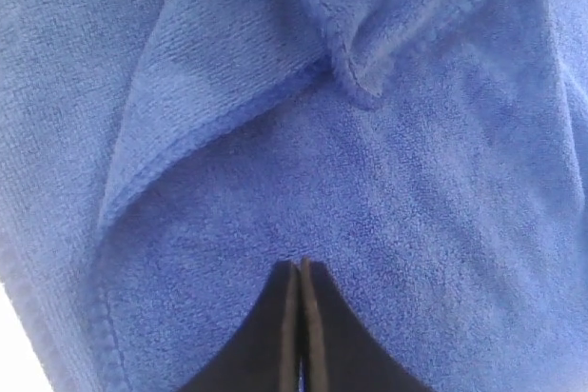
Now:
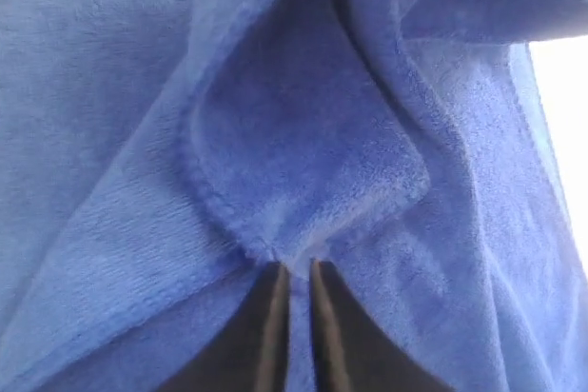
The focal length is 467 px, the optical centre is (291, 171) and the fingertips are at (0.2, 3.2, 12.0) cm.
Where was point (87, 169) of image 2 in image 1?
[149, 0]
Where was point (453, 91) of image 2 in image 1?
out of view
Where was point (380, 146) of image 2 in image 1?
out of view
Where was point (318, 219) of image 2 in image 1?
[388, 28]
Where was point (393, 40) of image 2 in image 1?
out of view
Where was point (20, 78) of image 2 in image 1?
out of view
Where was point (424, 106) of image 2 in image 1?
out of view
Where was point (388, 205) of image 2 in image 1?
[451, 11]
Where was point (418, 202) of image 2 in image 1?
[482, 7]
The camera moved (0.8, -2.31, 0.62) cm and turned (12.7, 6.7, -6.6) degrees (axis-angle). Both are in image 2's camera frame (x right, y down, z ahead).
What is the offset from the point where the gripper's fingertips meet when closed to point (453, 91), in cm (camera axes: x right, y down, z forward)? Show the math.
Same point in image 1: out of view, so can't triangulate
Depth by eye ≈ 23.8 cm
Right of the camera = (x − centre x) × depth / focal length = (453 − 291) × 23.8 / 467 = 8.3 cm
Down from the camera = (y − centre y) × depth / focal length = (91 − 171) × 23.8 / 467 = -4.1 cm
Offset = (right, down, depth) − fingertips = (8.3, -4.1, 23.8) − (0.2, 3.2, 12.0) = (8.1, -7.3, 11.8) cm
Between the fingers? no
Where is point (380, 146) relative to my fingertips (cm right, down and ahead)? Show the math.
Same point in image 1: out of view, so can't triangulate
Depth by eye ≈ 18.5 cm
Right of the camera = (x − centre x) × depth / focal length = (380 − 291) × 18.5 / 467 = 3.5 cm
Down from the camera = (y − centre y) × depth / focal length = (146 − 171) × 18.5 / 467 = -1.0 cm
Offset = (right, down, depth) − fingertips = (3.5, -1.0, 18.5) − (0.2, 3.2, 12.0) = (3.3, -4.2, 6.5) cm
Between the fingers? no
